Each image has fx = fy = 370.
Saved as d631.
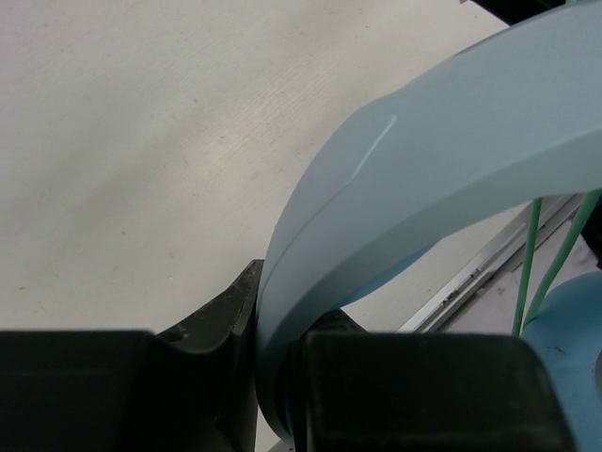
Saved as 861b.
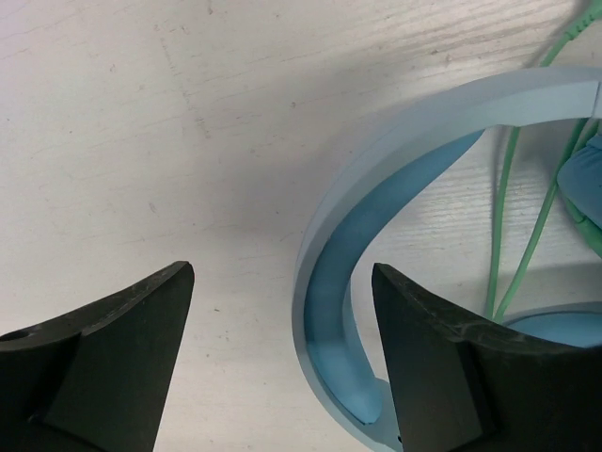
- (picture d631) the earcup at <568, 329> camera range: 155 mm.
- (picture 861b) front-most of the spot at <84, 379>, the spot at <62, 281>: The spot at <84, 379>.
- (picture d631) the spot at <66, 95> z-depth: 307 mm.
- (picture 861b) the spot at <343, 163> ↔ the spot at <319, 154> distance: 14 mm.
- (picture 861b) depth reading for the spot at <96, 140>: 229 mm.
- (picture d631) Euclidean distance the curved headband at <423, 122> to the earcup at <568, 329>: 145 mm.
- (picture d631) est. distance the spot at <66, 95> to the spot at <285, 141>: 189 mm.
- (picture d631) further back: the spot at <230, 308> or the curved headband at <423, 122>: The spot at <230, 308>.
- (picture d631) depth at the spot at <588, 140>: 48 mm.
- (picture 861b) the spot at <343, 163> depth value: 200 mm.
